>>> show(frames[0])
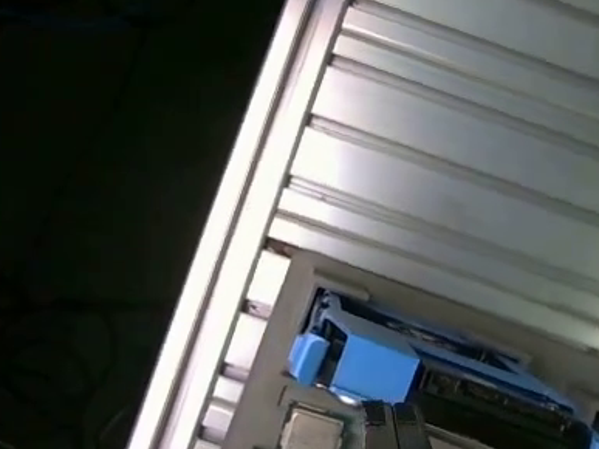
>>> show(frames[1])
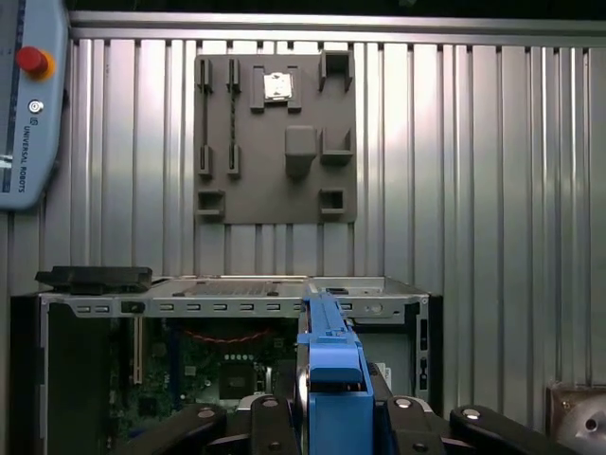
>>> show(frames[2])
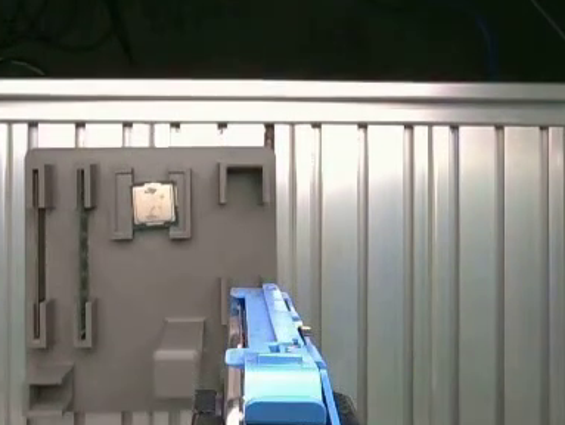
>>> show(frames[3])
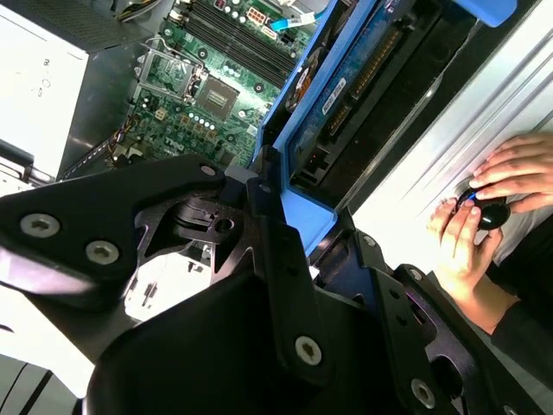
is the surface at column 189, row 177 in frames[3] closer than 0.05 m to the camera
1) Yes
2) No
2
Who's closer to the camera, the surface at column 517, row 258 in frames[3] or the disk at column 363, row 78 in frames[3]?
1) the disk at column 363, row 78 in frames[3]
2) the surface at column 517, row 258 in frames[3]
1
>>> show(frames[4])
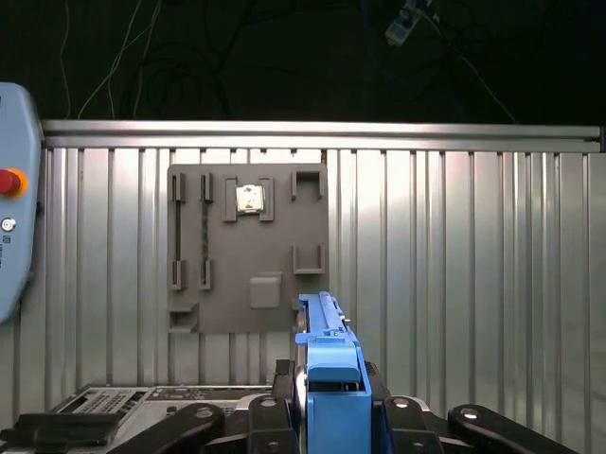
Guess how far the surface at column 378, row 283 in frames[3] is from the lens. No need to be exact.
0.1 m.
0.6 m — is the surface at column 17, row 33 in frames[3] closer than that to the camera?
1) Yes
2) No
1
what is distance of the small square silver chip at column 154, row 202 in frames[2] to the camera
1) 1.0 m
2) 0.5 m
2
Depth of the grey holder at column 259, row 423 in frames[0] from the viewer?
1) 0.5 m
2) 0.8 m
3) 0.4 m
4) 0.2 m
3
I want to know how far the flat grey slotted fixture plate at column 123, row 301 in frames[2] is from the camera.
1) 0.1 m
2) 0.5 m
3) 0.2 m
2
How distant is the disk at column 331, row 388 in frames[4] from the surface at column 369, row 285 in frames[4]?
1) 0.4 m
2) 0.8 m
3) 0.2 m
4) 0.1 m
1
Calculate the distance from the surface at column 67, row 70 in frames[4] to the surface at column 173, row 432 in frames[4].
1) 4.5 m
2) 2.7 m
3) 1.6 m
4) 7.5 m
3
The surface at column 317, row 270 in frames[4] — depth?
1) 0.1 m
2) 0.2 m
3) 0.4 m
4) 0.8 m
3
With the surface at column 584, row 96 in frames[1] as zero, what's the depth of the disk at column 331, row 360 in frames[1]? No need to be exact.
-0.4 m.
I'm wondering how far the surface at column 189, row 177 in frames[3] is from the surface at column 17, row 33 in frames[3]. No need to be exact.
0.3 m.
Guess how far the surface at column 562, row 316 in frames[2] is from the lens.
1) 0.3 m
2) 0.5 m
2
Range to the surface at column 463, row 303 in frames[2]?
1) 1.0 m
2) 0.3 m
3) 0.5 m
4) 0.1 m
3
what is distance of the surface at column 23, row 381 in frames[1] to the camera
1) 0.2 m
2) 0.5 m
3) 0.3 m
3
